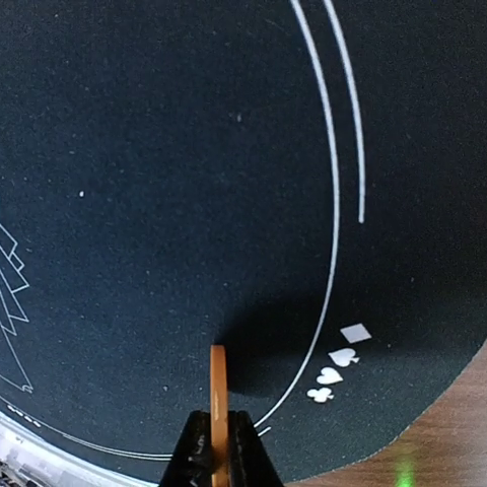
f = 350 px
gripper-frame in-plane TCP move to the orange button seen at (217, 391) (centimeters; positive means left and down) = (+0.1, -1.0)
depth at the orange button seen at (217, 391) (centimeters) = 9.2
